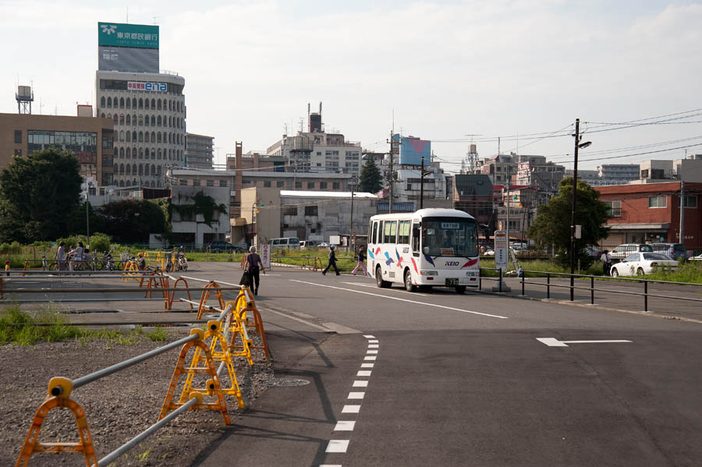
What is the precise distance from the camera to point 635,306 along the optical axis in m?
24.0

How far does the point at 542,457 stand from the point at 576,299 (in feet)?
67.2

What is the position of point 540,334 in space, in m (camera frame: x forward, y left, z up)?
(15.72, -4.06, -2.15)

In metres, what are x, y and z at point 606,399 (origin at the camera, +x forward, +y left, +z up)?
(9.20, -3.20, -2.08)

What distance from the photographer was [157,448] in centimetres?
702

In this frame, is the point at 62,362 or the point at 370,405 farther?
the point at 62,362

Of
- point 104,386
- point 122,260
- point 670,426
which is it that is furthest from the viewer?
point 122,260

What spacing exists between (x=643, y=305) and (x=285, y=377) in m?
17.7

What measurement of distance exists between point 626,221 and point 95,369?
2673 inches

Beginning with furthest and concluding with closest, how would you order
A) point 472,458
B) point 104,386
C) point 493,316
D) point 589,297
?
point 589,297 > point 493,316 > point 104,386 > point 472,458

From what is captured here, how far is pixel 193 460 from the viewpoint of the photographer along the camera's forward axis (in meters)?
6.65

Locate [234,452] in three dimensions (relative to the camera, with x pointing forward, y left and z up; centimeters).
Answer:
(690, 109, -206)

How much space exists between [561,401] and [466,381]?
5.35ft

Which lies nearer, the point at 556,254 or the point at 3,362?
the point at 3,362

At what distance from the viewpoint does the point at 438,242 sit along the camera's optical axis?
29.1 metres

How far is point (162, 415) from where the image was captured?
24.8 ft

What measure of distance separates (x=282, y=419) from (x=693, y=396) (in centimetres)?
524

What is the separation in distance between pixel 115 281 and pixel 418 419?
32.1 m

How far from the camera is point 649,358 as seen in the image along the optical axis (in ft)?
40.8

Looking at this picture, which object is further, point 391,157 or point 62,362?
point 391,157

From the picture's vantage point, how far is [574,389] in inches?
388

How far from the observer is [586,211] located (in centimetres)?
5272

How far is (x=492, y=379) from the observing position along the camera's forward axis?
10586mm
